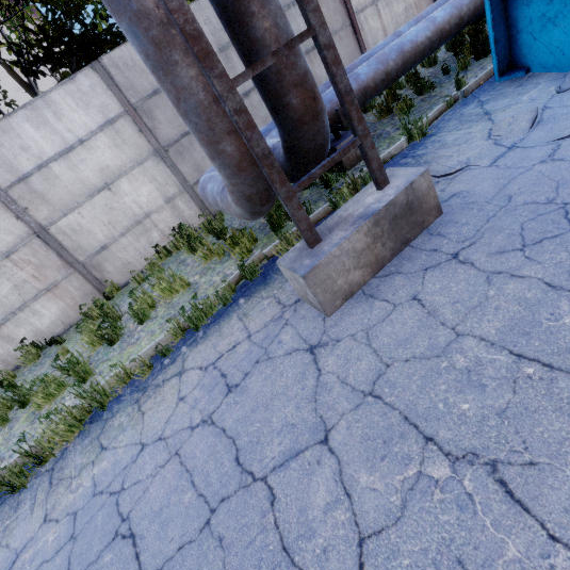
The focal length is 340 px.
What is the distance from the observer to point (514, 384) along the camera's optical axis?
211cm

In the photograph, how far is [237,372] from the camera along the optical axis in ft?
11.7

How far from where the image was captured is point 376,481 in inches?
83.5

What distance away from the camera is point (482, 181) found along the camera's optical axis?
3.82 metres

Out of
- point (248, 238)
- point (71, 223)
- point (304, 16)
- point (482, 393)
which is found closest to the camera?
point (482, 393)

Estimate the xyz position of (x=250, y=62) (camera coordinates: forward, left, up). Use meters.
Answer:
(3.28, 0.33, 2.18)

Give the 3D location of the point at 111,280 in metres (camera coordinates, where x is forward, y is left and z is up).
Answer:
(7.71, 3.89, 0.10)

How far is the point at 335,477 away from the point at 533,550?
1066mm

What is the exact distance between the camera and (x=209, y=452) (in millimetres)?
2982

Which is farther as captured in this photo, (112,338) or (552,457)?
(112,338)

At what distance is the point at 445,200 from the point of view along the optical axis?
3909 millimetres

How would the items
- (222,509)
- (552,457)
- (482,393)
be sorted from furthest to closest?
1. (222,509)
2. (482,393)
3. (552,457)

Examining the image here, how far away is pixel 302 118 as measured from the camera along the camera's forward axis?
3.52 m

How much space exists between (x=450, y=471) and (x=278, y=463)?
1.18 metres

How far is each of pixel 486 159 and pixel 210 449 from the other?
4.44 metres

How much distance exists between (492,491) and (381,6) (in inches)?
427

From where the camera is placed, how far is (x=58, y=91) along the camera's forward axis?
6.34 meters

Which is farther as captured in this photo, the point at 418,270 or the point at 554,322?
the point at 418,270

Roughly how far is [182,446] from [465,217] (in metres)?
3.59

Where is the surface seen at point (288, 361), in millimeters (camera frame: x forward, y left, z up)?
(3300, -34, -735)

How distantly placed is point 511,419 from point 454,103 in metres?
5.87

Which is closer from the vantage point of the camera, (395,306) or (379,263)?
(395,306)

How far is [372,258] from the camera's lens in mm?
3468
